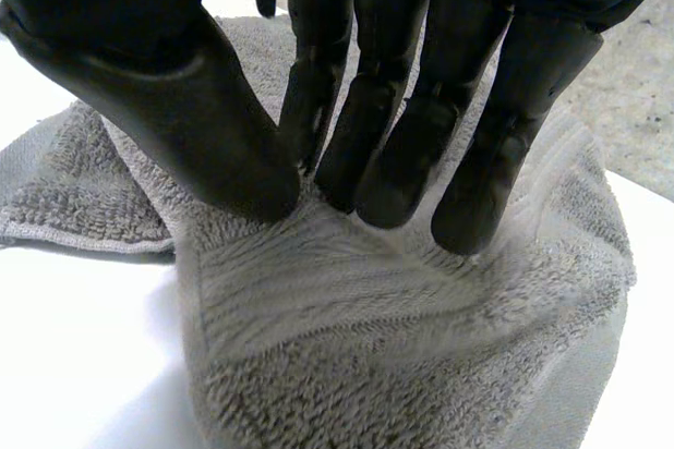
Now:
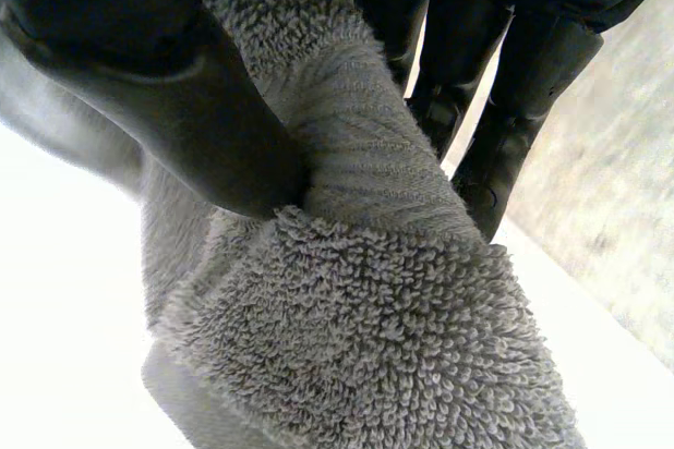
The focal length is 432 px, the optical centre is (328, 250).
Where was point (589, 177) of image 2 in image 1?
[621, 51]
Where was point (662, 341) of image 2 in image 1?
out of view
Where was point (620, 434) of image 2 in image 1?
out of view
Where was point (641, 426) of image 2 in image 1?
out of view
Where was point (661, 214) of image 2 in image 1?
out of view
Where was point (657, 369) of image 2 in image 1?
out of view
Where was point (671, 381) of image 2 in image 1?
out of view
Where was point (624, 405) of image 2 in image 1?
out of view
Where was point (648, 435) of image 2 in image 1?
out of view
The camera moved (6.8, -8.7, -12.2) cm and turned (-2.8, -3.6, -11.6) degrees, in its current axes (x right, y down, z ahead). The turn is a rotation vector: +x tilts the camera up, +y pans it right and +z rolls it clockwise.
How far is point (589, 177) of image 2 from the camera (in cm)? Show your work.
Match in image 1: (621, 51)
Lens distortion: small
Corrected for the turn = (621, 51) rotated by (2.8, 3.6, 11.6) degrees = (709, 85)
Shift in x = 709 − 589 = 120 px
Pixels from centre = 709 − 328 = 381 px
Depth = (focal length × move right − pixels from centre × move ahead) ÷ shift = (432 × 6.8 − 381 × (-12.2)) ÷ 120 = (2937.6 − (-4648.2)) ÷ 120 = 7585.8 ÷ 120 = 63.2 cm
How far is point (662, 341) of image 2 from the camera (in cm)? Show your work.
Match in image 1: out of view, so can't triangulate
Depth by eye ≈ 59.4 cm
